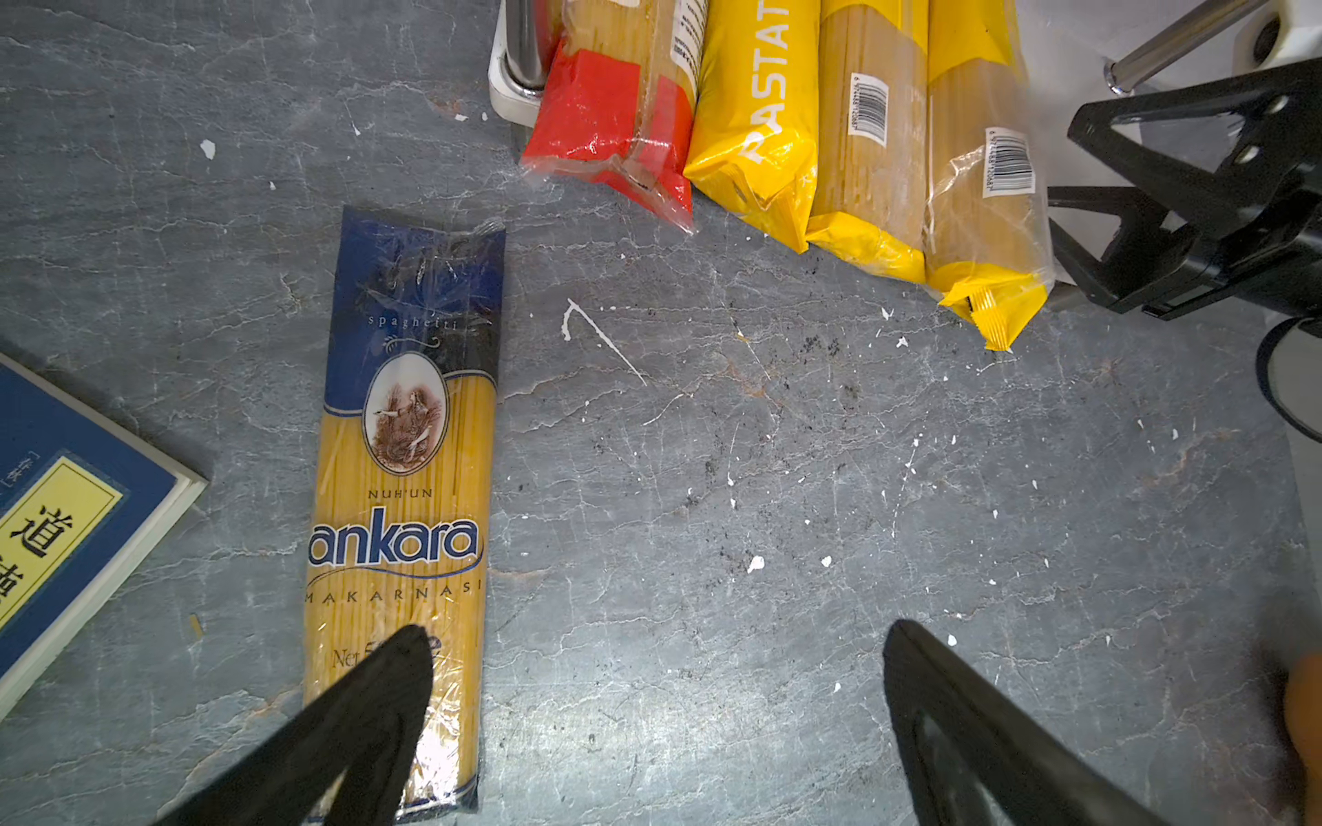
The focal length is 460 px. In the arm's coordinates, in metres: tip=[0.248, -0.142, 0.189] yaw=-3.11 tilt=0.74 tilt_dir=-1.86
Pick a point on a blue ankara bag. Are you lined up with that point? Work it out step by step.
Blue ankara bag: at (405, 501)
Where the gripper would land if lowered straight down: (567, 565)
Offset right in the image ≈ -0.079 m
Offset up in the image ≈ 0.032 m
Image right, in the arm's axes = (cos(yaw), sin(yaw)) = (cos(-3.11), sin(-3.11)) = (-1.000, -0.032)
Image up, in the arm's axes = (-sin(yaw), cos(yaw)) = (0.032, -1.000)
Move = offset right × image right + offset up × image up = -0.079 × (-1.000, -0.032) + 0.032 × (0.032, -1.000) = (0.080, -0.029) m
New position = tip + move = (0.248, -0.142) + (0.080, -0.029) = (0.328, -0.171) m
Length of the move = √(0.080² + (-0.029)²) = 0.085 m
Lined up (within 0.02 m)? 0.085 ≥ 0.02, so no
